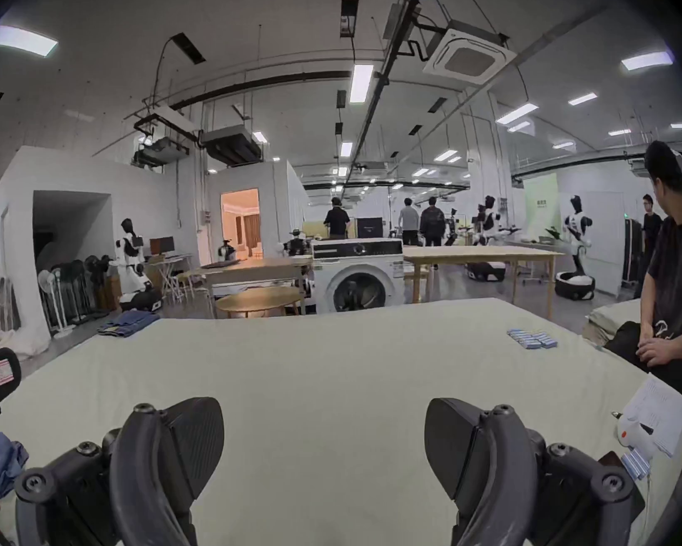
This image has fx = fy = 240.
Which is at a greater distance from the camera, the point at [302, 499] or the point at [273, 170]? point at [273, 170]
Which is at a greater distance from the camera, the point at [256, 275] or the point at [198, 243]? point at [198, 243]
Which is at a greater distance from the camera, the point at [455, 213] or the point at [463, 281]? point at [455, 213]
